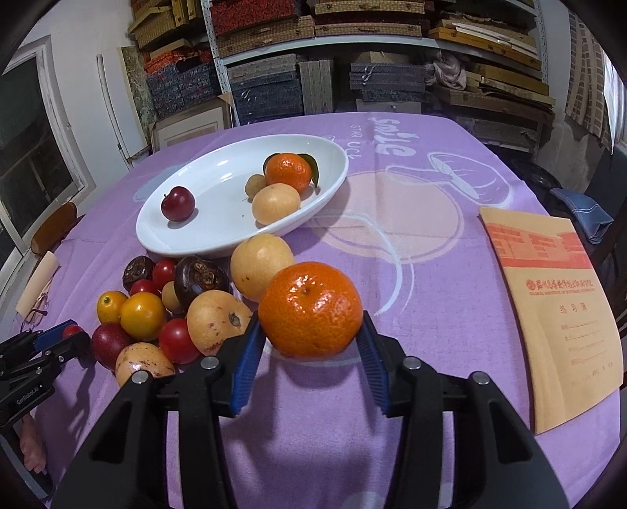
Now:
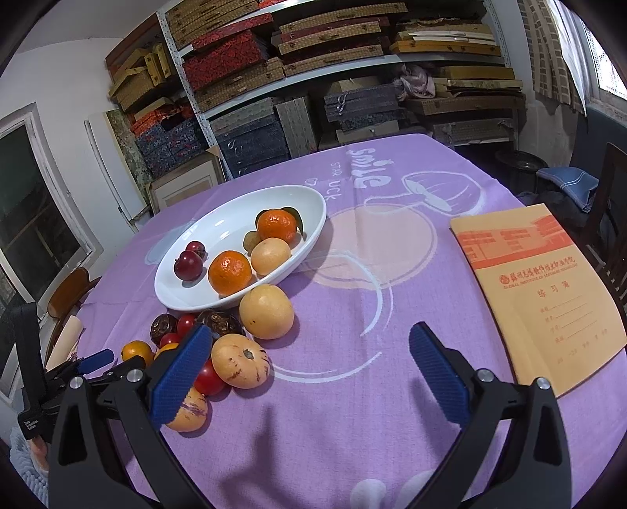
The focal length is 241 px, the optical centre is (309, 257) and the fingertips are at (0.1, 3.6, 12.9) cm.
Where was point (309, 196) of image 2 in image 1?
[329, 148]
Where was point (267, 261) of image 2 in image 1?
[272, 209]
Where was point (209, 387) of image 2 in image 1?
[180, 353]
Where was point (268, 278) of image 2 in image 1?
[271, 228]
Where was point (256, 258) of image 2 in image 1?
[259, 203]
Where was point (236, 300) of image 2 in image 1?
[229, 248]
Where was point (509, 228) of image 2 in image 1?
[536, 232]
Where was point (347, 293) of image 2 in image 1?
[361, 261]
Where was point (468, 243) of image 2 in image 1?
[497, 236]
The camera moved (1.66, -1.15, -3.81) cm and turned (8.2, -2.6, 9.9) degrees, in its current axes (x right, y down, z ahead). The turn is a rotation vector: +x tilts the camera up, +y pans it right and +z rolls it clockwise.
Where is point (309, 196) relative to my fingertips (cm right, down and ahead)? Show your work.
Same point in image 1: (329, 148)
Lens distortion: small
Corrected for the turn = (329, 148) rotated by (-8.2, 2.6, -9.9) degrees = (323, 184)
Disparity in x = 323 - 309 = 14 px
Pixels from centre = 323 - 309 = 14 px
Depth = (focal length * move right - pixels from centre * move ahead) / disparity = (241 * 1.66 - 14 * (-3.81)) / 14 = (400.06 - (-53.34)) / 14 = 453.4 / 14 = 32.4 cm
Right of the camera ~ -0.1 cm
Down from the camera ~ -8.4 cm
Offset = (right, down, depth) - fingertips = (-0.1, -8.4, 32.4) - (0.1, 3.6, 12.9) = (-0.2, -12.0, 19.5) cm
Would the fingertips close on that exact spot? no
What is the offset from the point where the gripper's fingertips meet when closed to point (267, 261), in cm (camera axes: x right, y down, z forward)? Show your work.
Same point in image 1: (272, 209)
Lens distortion: small
Corrected for the turn = (272, 209) rotated by (-8.2, 2.6, -9.9) degrees = (279, 250)
Disparity in x = 279 - 267 = 12 px
Pixels from centre = 279 - 309 = -30 px
Depth = (focal length * move right - pixels from centre * move ahead) / disparity = (241 * 1.66 - (-30) * (-3.81)) / 12 = (400.06 - 114.3) / 12 = 285.76 / 12 = 23.8 cm
Right of the camera = (x - centre x) * depth / focal length = (267 - 309) * 23.8 / 241 = -4.1 cm
Down from the camera = (y - centre y) * depth / focal length = (261 - 257) * 23.8 / 241 = 0.4 cm
Offset = (right, down, depth) - fingertips = (-4.1, 0.4, 23.8) - (0.1, 3.6, 12.9) = (-4.2, -3.2, 10.9) cm
Would the fingertips close on that exact spot? no
